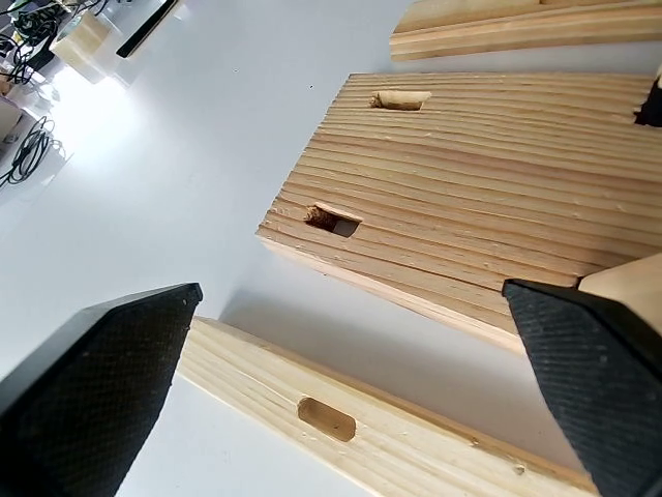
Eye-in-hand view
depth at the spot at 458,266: 5.4 in.
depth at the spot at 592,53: 7.1 in.
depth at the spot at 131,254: 11.2 in.
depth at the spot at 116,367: 2.4 in.
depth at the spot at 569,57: 7.3 in.
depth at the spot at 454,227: 5.7 in.
